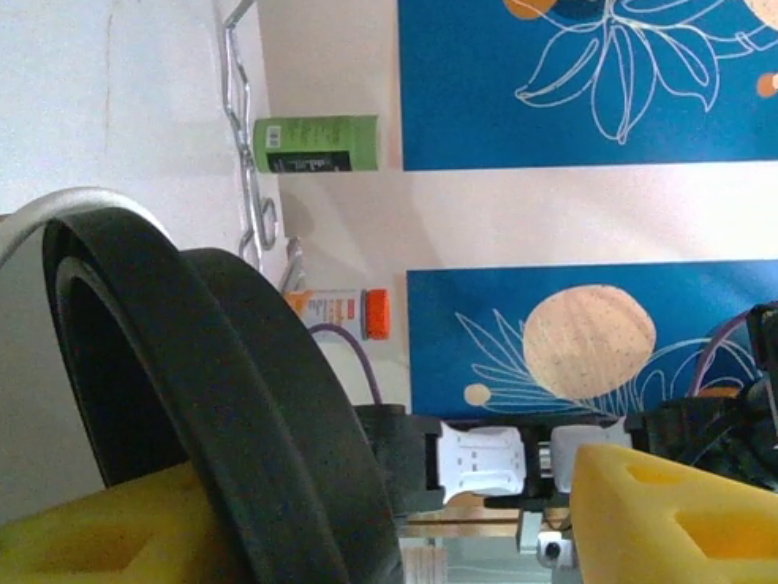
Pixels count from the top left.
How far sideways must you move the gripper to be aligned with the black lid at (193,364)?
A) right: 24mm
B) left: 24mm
B
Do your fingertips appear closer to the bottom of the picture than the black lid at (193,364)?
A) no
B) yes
B
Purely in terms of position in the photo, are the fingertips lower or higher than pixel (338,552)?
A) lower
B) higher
B
